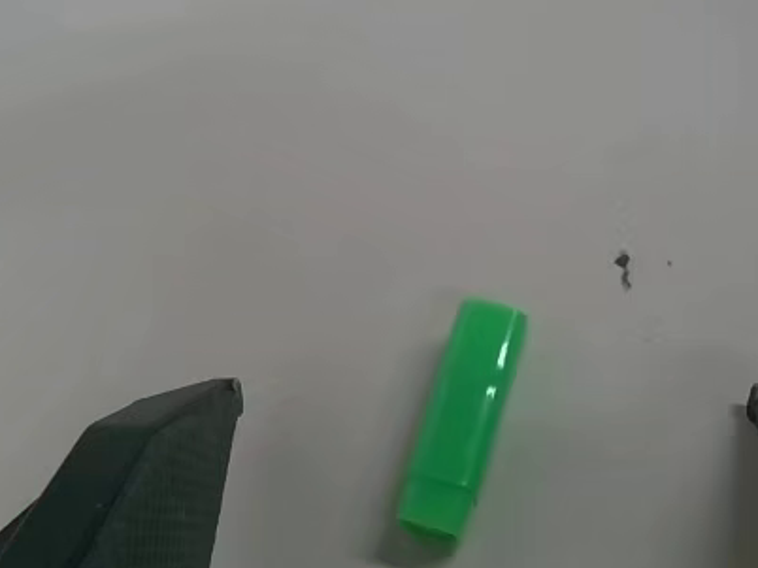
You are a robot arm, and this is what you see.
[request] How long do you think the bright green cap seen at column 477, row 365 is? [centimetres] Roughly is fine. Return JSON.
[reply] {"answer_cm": 3}
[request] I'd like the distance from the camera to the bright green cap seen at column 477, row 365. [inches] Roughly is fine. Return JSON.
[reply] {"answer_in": 4}
